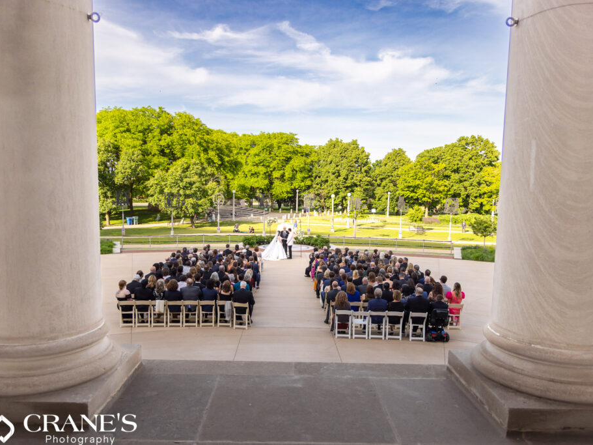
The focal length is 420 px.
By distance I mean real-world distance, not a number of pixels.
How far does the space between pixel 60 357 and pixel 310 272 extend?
1555cm

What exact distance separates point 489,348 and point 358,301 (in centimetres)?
623

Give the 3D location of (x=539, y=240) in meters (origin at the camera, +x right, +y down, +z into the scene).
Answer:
(2.61, 0.19, 4.56)

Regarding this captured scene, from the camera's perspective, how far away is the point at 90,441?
4116 millimetres

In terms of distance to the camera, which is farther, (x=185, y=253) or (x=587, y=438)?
(x=185, y=253)

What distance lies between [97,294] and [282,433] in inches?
108

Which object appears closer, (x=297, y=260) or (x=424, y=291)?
(x=424, y=291)

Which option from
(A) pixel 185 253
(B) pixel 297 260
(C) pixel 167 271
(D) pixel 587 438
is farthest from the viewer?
(B) pixel 297 260

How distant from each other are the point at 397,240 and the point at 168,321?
31798mm

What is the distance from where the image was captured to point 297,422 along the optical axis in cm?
448

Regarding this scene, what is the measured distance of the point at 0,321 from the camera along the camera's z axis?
178 inches

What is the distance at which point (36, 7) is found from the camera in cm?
433

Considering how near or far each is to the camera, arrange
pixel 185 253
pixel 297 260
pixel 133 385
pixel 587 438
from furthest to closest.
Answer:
pixel 297 260 > pixel 185 253 > pixel 133 385 > pixel 587 438

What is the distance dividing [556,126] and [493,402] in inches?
118

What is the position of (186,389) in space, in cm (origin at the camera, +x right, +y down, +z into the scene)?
(-134, 204, 519)

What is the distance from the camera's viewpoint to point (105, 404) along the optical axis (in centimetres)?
471

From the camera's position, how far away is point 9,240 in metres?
4.43

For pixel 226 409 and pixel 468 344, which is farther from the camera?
pixel 468 344

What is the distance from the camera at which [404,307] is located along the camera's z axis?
1071cm

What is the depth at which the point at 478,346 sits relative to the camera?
5.37 m

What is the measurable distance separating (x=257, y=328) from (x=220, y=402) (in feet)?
21.5

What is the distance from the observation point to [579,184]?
171 inches

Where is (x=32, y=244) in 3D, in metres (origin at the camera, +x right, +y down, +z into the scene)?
(-2.76, 0.23, 4.47)
